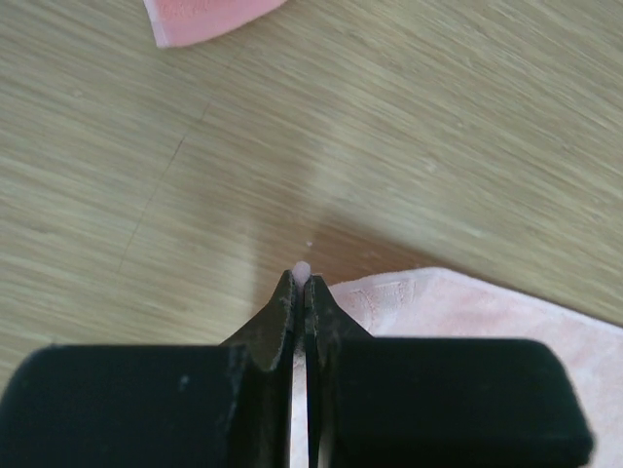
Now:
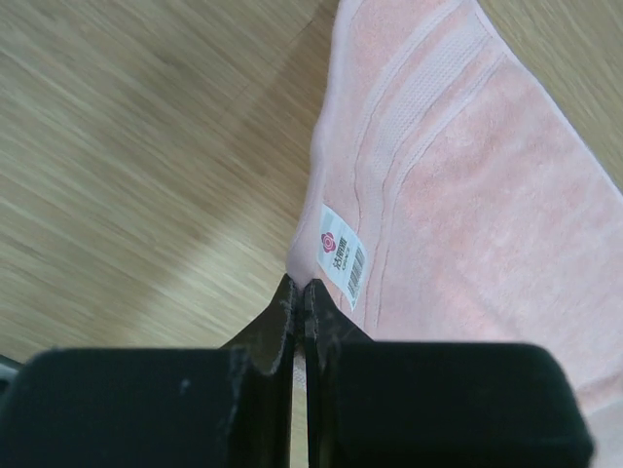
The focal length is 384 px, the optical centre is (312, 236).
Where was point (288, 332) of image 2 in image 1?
on the gripper
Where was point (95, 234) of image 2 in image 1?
hidden
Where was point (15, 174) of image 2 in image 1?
out of view
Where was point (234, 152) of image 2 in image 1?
[146, 297]
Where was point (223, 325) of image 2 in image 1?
hidden
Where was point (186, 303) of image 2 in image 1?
hidden
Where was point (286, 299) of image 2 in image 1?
on the gripper
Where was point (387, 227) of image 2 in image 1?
hidden
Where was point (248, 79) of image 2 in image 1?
[134, 222]
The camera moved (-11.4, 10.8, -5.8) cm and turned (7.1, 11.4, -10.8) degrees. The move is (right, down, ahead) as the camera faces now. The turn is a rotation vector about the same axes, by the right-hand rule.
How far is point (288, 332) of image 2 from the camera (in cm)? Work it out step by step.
Same point in image 1: it moves with the camera, so can't triangulate
Depth by eye ≈ 8.9 cm
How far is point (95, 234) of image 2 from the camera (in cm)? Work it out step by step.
Same point in image 1: hidden, so can't triangulate
Depth by eye ≈ 27.4 cm
